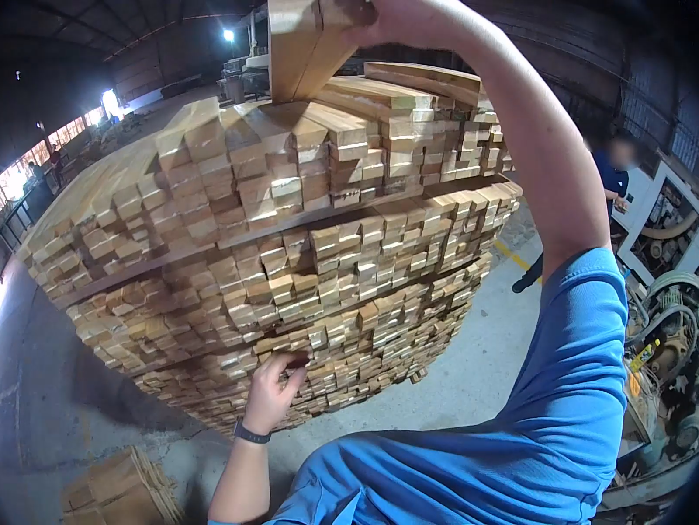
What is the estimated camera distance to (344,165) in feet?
1.38

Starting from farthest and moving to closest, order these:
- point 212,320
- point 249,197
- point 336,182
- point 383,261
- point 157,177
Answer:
point 383,261, point 212,320, point 336,182, point 249,197, point 157,177

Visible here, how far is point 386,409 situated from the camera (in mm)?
1458

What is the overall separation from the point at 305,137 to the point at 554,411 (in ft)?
1.44

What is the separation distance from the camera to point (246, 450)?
0.31m

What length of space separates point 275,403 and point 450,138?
1.967 ft

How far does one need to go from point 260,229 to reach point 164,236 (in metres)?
0.17

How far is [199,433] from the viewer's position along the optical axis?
129.7 centimetres

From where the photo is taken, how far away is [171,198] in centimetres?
32.9

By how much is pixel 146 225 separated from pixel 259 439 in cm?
38.7

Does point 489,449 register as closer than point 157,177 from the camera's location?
Yes

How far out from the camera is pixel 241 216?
0.41 meters

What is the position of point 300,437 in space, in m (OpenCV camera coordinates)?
(-0.270, 1.018, 1.311)

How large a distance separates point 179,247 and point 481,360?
194.0 cm

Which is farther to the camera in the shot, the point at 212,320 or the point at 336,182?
the point at 212,320

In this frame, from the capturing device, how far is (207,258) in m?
0.46

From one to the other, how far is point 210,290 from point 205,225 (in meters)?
0.18

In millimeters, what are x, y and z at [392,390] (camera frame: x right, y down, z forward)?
(281, 804, 1555)

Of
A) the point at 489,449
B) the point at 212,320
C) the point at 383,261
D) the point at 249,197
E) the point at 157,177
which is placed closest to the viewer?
the point at 489,449

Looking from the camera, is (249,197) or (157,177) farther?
(249,197)

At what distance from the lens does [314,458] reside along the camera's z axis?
1.288ft

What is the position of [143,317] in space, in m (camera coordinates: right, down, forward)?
(-0.452, 0.117, 0.455)

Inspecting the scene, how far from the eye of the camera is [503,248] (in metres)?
2.54
